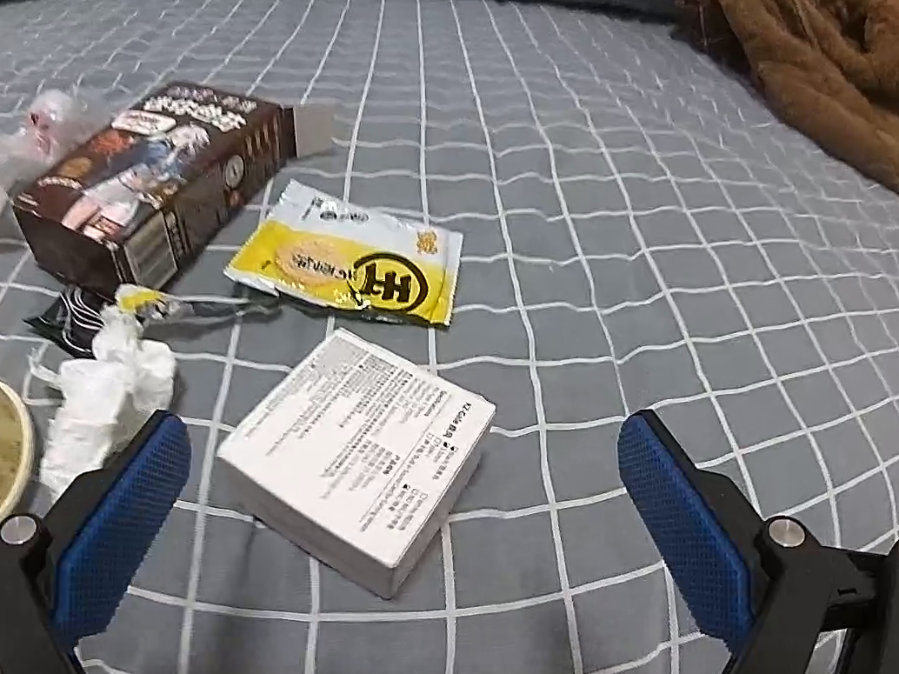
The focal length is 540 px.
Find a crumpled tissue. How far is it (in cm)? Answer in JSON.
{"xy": [109, 392], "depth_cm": 17.0}
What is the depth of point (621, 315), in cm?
27.5
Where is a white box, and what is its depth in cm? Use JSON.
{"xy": [362, 462], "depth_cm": 16.1}
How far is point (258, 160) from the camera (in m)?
0.30
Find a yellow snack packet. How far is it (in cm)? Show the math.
Location: (349, 270)
Edges: (256, 228), (455, 287)
Apparent size = √((455 − 256)² + (287 − 228)²) = 208 px
True size ≈ 11.1 cm
Depth = focal length × true size / apparent size = 540 × 11.1 / 208 = 28.8 cm
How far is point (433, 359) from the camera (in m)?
0.24
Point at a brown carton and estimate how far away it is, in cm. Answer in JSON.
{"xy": [162, 179], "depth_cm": 24.4}
